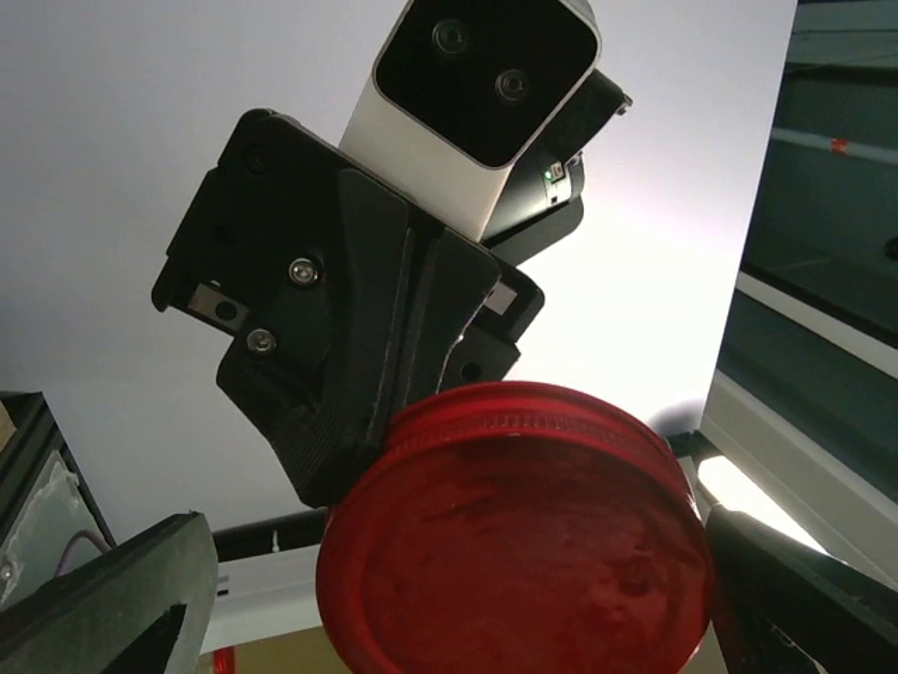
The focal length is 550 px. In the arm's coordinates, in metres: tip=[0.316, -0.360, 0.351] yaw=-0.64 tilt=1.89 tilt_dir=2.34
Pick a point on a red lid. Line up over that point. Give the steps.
Red lid: at (522, 534)
Spot straight below the gripper: (357, 572)
Error right in the picture: about 0.010 m
Error up in the picture: about -0.011 m (measured parallel to the ground, though from here the point appears above the landing spot)
Picture right, in the arm's axes = (cos(yaw), sin(yaw)) = (cos(-0.64), sin(-0.64)) = (0.802, -0.597)
Picture up, in the arm's axes = (-sin(yaw), cos(yaw)) = (0.597, 0.802)
Move = error right * picture right + error up * picture up = 0.010 * (0.802, -0.597) + (-0.011) * (0.597, 0.802) = (0.001, -0.015) m
New position = tip + move = (0.316, -0.360) + (0.001, -0.015) = (0.317, -0.375) m
Distance to move = sqrt(0.001^2 + (-0.015)^2) = 0.015 m
Lined up before the move (within 0.02 m)? 0.015 < 0.02, so yes
